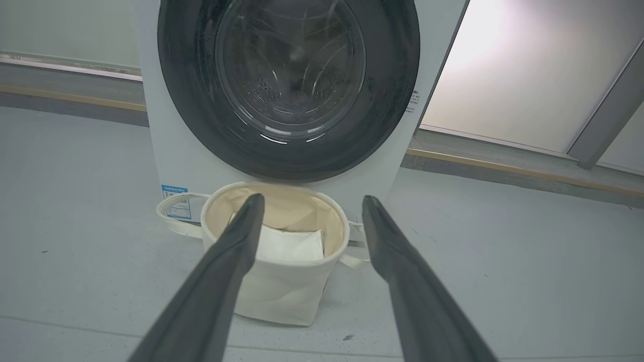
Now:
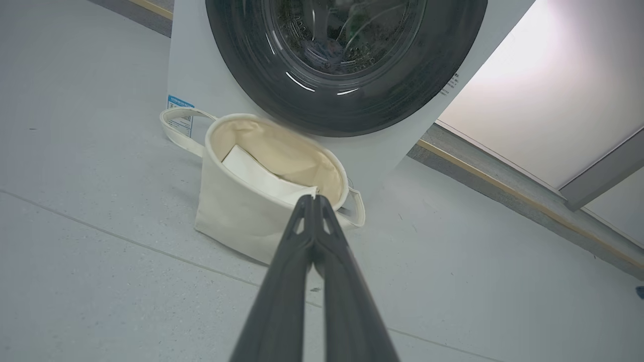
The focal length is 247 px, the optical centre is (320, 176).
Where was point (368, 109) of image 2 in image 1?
[345, 146]
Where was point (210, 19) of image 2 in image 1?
[179, 111]
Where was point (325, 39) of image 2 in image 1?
[289, 95]
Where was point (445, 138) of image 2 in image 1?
[434, 140]
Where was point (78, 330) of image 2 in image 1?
out of view
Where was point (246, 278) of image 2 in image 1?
[274, 346]
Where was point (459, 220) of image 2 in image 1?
[475, 216]
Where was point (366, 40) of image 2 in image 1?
[325, 85]
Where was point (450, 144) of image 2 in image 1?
[442, 144]
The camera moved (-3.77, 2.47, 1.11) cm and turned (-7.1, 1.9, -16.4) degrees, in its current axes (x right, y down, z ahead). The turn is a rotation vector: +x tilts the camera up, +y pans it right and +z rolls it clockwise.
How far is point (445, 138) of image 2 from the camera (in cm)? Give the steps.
In image 1: (434, 140)
Lens distortion: small
Corrected for the turn = (434, 140) rotated by (7.1, -1.9, 16.4) degrees = (436, 142)
Parallax in x = 436 - 445 = -9 px, too small to triangulate
Estimated depth: about 146.7 cm
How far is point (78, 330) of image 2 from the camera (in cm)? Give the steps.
In image 1: out of view, so can't triangulate
Estimated depth: about 34.8 cm
